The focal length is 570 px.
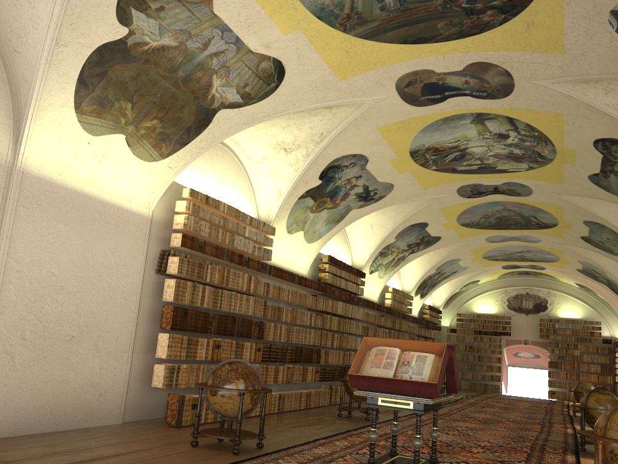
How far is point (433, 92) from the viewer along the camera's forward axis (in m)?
12.6

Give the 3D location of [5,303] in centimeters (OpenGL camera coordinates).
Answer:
(-457, -108, -852)

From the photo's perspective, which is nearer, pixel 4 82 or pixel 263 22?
pixel 4 82

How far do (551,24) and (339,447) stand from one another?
8.07 meters

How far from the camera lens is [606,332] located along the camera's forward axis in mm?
34163

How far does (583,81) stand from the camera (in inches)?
427

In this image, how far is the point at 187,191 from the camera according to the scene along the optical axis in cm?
1187

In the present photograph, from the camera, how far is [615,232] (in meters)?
19.2

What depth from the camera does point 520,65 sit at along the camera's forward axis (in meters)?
10.9

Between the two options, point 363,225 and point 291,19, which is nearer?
point 291,19

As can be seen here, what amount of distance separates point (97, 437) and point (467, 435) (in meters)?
8.55

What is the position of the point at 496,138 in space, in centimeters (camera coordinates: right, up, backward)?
(485, 242, -1475)

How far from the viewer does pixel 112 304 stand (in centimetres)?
1054

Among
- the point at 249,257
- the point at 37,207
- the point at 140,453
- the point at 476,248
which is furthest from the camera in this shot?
the point at 476,248

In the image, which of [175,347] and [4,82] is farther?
[175,347]

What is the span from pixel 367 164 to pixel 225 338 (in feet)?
20.1

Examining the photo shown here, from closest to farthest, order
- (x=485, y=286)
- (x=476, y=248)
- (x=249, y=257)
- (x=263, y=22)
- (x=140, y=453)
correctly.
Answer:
(x=140, y=453)
(x=263, y=22)
(x=249, y=257)
(x=476, y=248)
(x=485, y=286)

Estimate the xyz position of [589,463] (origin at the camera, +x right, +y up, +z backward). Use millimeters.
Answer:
(5536, -4557, -11133)

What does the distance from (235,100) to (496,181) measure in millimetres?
10203

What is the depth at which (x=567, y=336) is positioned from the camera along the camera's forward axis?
34963 millimetres

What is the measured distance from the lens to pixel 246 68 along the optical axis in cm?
1062

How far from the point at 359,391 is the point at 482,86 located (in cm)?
736

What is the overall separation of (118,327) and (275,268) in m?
5.42
